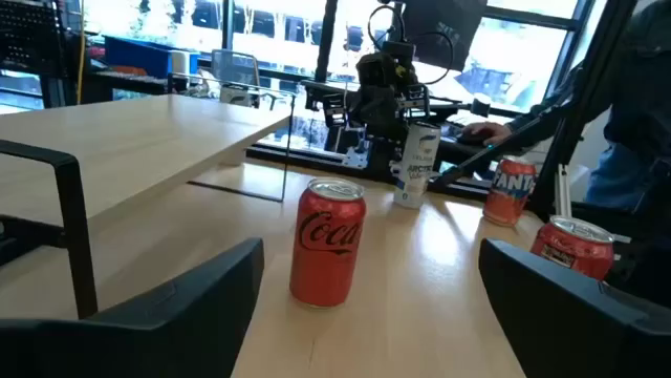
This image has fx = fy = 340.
how much distance between gripper fingers and the red Coca-Cola can at x=331, y=205
A: 5.1 inches
B: 7.6 inches
B
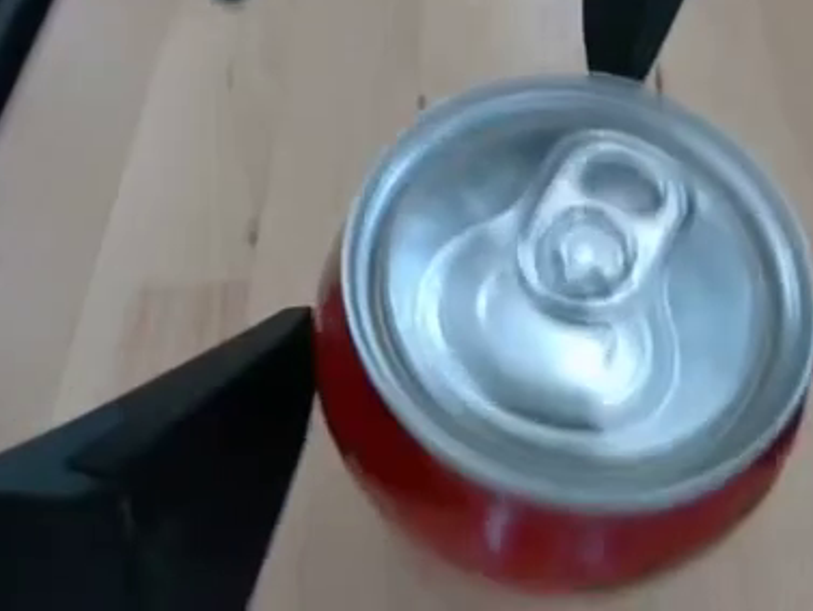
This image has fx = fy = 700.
how much distance between gripper fingers and the can
1.1 inches
